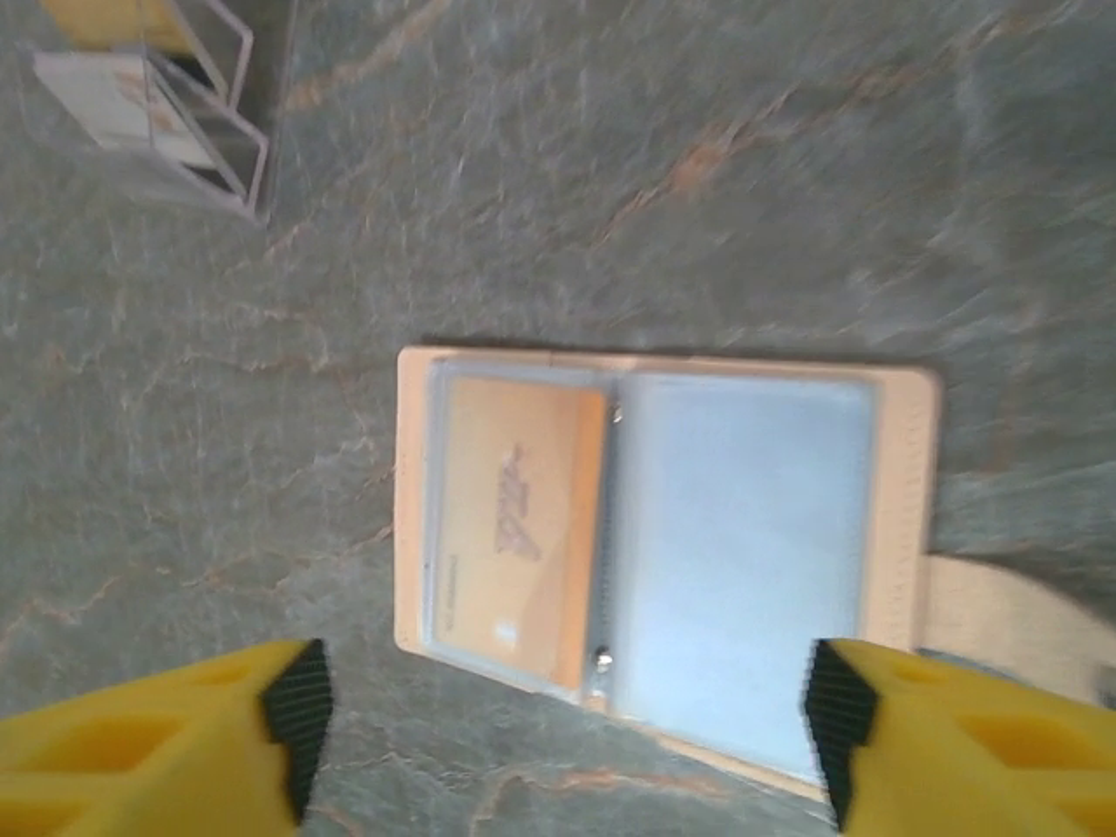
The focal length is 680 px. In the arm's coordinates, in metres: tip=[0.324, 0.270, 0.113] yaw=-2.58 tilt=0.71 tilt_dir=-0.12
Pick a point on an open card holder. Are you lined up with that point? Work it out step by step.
Open card holder: pixel (663, 541)
Spot straight below the gripper: (765, 546)
Gap right in the image ≈ -0.027 m
Gap up in the image ≈ -0.002 m
Image right, in the arm's axes = (cos(yaw), sin(yaw)) = (cos(-2.58), sin(-2.58)) = (-0.846, -0.533)
Image up, in the arm's axes = (-sin(yaw), cos(yaw)) = (0.533, -0.846)
Move = gap right · image right + gap up · image up = -0.027 · (-0.846, -0.533) + (-0.002) · (0.533, -0.846) = (0.022, 0.016) m
New position = tip + move = (0.324, 0.270) + (0.022, 0.016) = (0.346, 0.286) m
Length of the move = √(0.022² + 0.016²) = 0.027 m
Lined up (within 0.02 m)? 0.027 ≥ 0.02, so no
